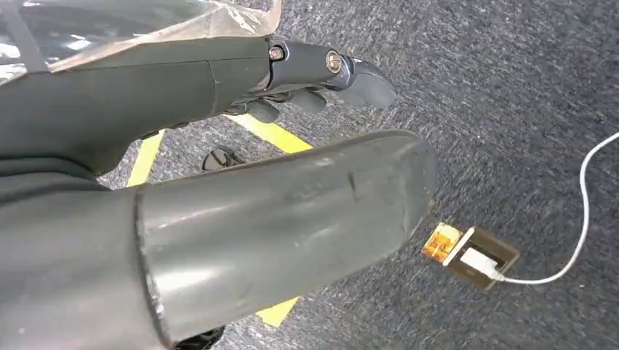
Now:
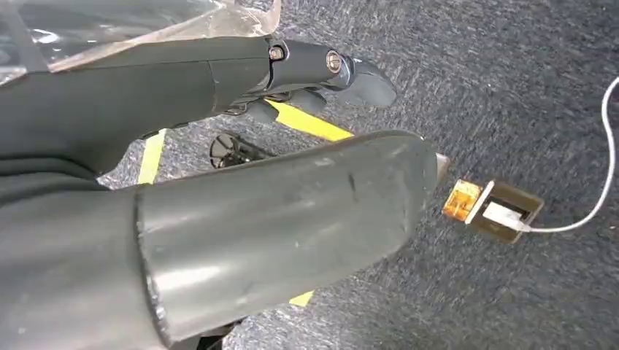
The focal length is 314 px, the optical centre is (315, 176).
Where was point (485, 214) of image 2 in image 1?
[462, 259]
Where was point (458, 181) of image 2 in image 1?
[440, 224]
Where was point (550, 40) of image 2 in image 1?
[538, 103]
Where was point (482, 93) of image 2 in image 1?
[471, 143]
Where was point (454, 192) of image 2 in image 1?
[435, 234]
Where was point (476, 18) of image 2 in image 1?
[472, 73]
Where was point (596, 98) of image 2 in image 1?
[576, 162]
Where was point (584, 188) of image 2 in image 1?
[558, 245]
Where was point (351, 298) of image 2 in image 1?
[324, 324]
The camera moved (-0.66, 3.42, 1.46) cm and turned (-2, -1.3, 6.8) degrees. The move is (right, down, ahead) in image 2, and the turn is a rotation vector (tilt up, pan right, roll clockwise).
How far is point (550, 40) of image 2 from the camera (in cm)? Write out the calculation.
In image 1: (538, 103)
Lens distortion: small
With the camera's turn undone = (538, 103) rotated by (2, 1.3, -6.8) degrees = (540, 63)
Disparity in y = 63 − 40 = 23 px
Pixels from centre = 63 − 176 = -113 px
Depth = (focal length × move down − pixels from centre × move ahead) ÷ disparity = (314 × 3.42 − (-113) × 1.46) ÷ 23 = (1073.88 − (-164.98)) ÷ 23 = 1238.86 ÷ 23 = 53.9 cm
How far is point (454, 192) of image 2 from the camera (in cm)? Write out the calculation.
In image 1: (435, 234)
Lens distortion: small
With the camera's turn undone = (435, 234) rotated by (2, 1.3, -6.8) degrees = (448, 208)
Disparity in y = 208 − 192 = 16 px
Pixels from centre = 208 − 176 = 32 px
Depth = (focal length × move down − pixels from centre × move ahead) ÷ disparity = (314 × 3.42 − 32 × 1.46) ÷ 16 = (1073.88 − 46.72) ÷ 16 = 1027.16 ÷ 16 = 64.2 cm
